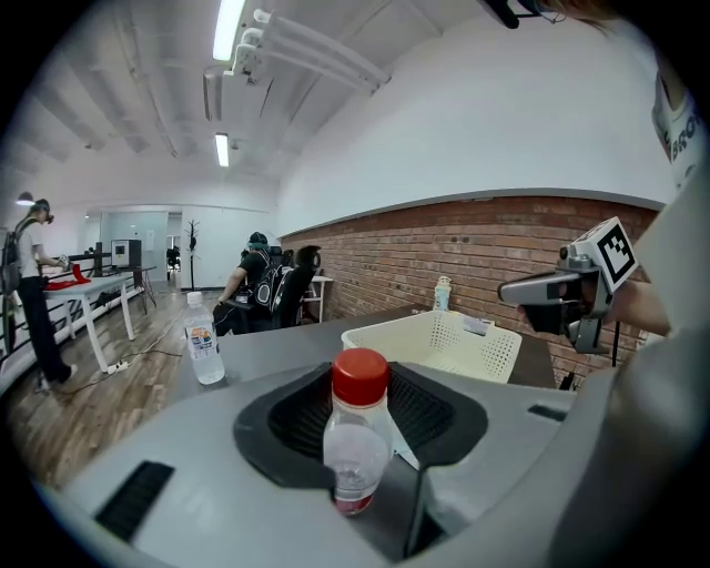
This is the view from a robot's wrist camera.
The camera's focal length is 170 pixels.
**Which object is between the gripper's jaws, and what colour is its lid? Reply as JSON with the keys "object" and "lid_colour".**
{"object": "bottle", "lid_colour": "red"}

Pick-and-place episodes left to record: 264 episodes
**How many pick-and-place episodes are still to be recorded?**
264 episodes

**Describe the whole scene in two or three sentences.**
A fisheye view looks across a grey table in a bright room with a wooden floor and a wall that is brick below and white above. Bottles and a pale perforated basket are on or near the table, and a hand-held device with a black-and-white square marker is at the right. In the background, one person stands by a white table at the left and another sits near the brick wall.

**Depth estimate for the surface at (444, 393), please. A rough figure will do.**
~5 centimeters

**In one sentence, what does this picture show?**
It shows a gripper's-eye view of a table with bottles and a pale basket, in a room where several people are wearing or using equipment.

**From the viewpoint of this shot, is the surface at (495, 275) under 120 centimeters away? True or false?**
true

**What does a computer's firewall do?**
It monitors network traffic and blocks connections that its rules do not allow.

**Distance from camera: which is greater, the red cap near (361, 378) or the cream perforated box near (444, 344)?**
the cream perforated box

**Find which of the surface at (422, 224) and the surface at (242, 221) lies farther from the camera.**
the surface at (242, 221)

